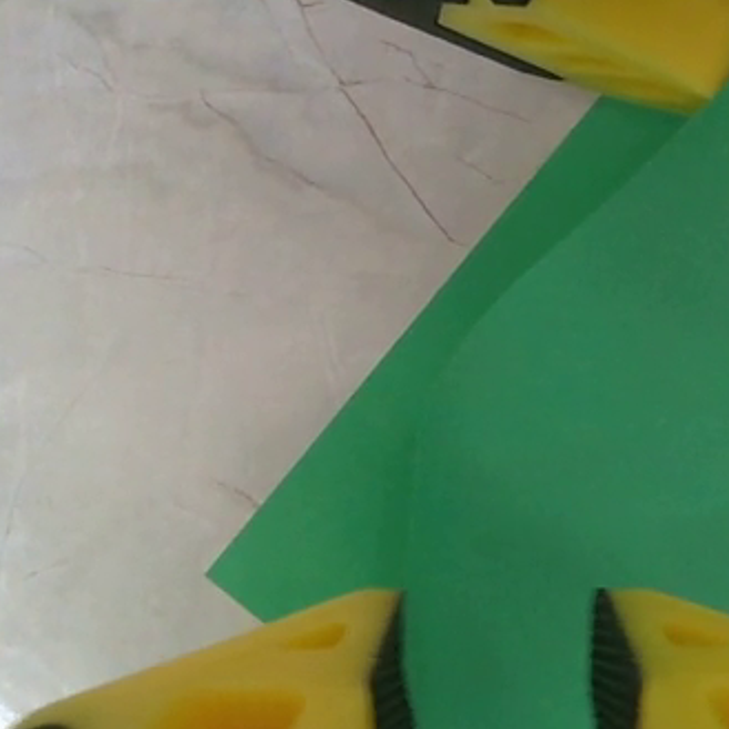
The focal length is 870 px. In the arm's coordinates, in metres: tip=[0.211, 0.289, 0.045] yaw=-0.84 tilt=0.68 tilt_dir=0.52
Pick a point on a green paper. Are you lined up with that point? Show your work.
Green paper: pixel (326, 537)
Spot straight below the gripper: (468, 600)
Offset right in the image: about -0.020 m
Offset up in the image: about 0.009 m
Image right, in the arm's axes = (cos(yaw), sin(yaw)) = (cos(-0.84), sin(-0.84)) = (0.667, -0.745)
Image up, in the arm's axes = (-sin(yaw), cos(yaw)) = (0.745, 0.667)
Move = offset right * image right + offset up * image up = -0.020 * (0.667, -0.745) + 0.009 * (0.745, 0.667) = (-0.007, 0.021) m
New position = tip + move = (0.211, 0.289) + (-0.007, 0.021) = (0.204, 0.310) m
Length of the move = sqrt((-0.007)^2 + 0.021^2) = 0.022 m
Lined up (within 0.02 m)? 0.022 >= 0.02, so no
